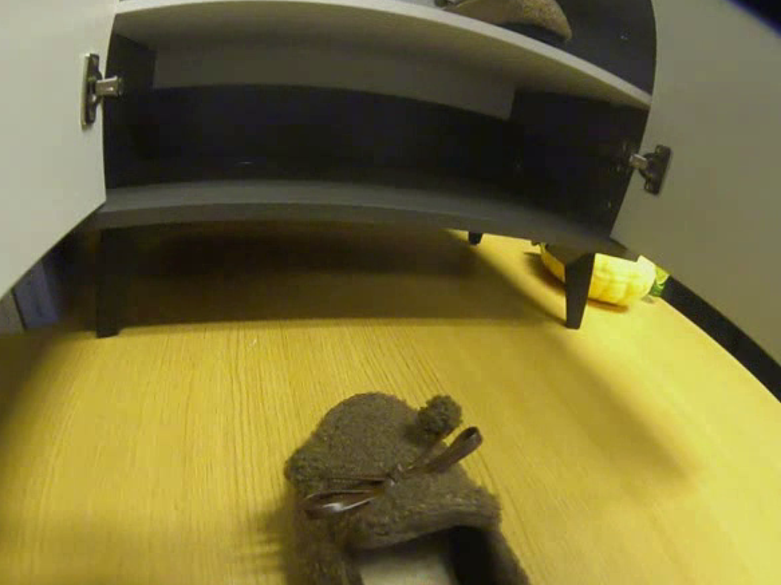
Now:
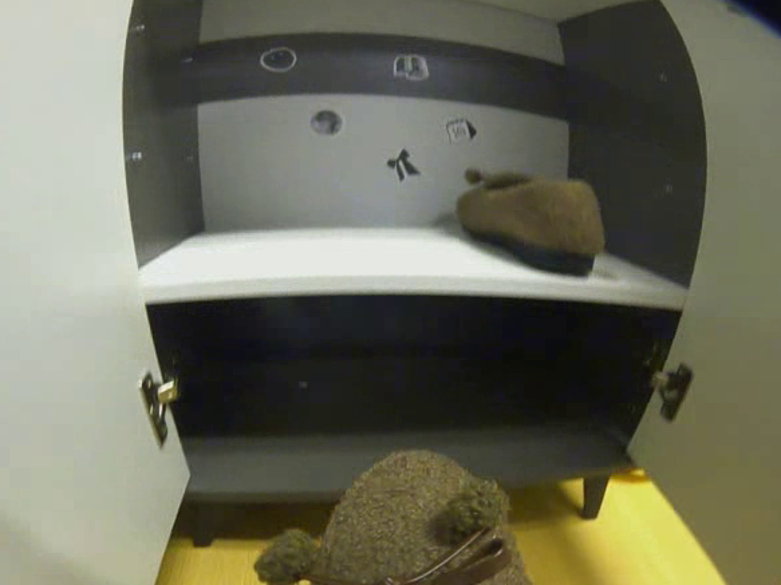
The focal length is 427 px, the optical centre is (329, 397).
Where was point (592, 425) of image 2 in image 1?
[569, 217]
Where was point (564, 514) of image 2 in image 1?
[546, 322]
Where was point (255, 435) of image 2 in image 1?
[188, 184]
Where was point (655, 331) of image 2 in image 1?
[622, 131]
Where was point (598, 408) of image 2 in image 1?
[573, 206]
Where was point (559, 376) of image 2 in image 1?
[520, 192]
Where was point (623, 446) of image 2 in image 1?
[606, 231]
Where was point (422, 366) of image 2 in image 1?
[374, 166]
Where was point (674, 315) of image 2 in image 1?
[641, 112]
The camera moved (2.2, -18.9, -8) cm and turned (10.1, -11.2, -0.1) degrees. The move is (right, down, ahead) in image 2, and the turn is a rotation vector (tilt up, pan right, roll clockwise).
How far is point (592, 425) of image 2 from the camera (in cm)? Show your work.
In image 1: (569, 217)
Lens distortion: too large to triangulate
Estimated depth ≈ 42.7 cm
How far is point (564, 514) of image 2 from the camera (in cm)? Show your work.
In image 1: (546, 322)
Lens distortion: too large to triangulate
Estimated depth ≈ 45.9 cm
